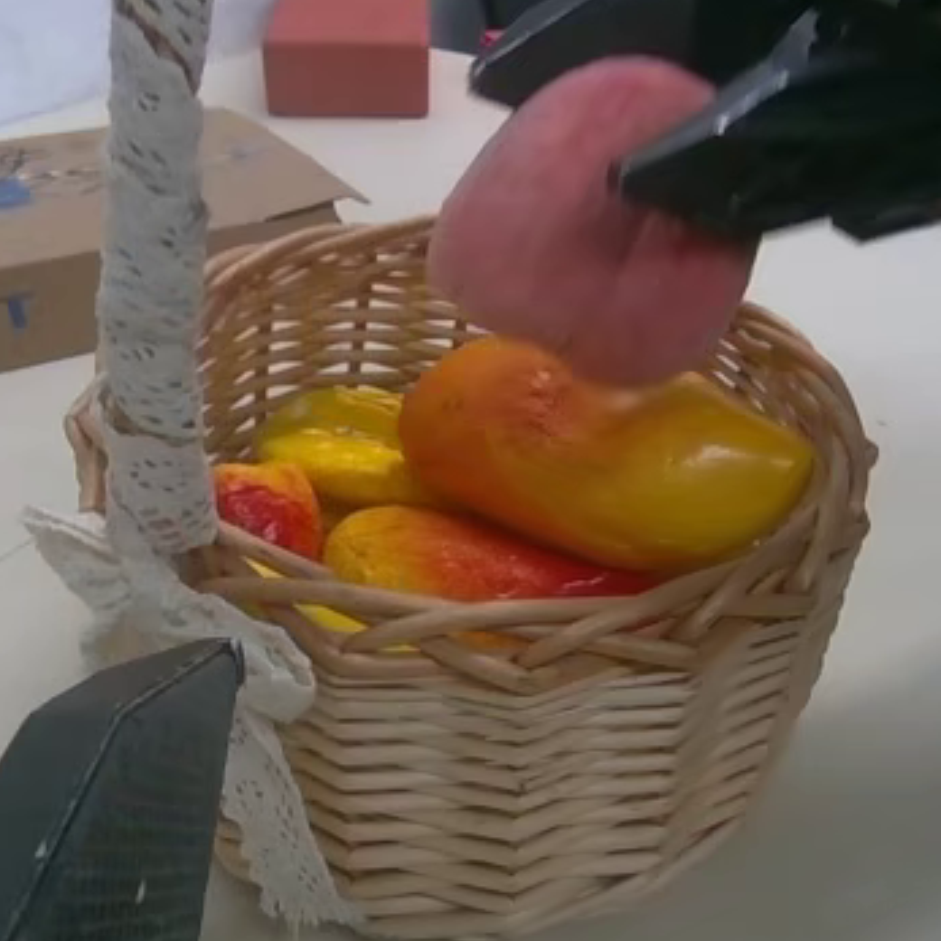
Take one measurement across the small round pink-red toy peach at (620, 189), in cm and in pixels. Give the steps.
Physical span ≈ 5.4 cm
Endpoints: (547, 349), (677, 69)
Span in the image = √((677 - 547)² + (349 - 69)²) = 309 px
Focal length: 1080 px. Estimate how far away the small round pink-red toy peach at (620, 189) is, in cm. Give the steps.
Depth = focal length · physical span / span in the image = 1080 · 5.4 / 309 = 18.9 cm
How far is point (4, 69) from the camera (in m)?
0.749
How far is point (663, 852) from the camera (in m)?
0.235
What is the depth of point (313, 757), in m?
0.203
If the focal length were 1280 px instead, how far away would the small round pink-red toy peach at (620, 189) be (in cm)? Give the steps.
Depth = focal length · physical span / span in the image = 1280 · 5.4 / 309 = 22.4 cm
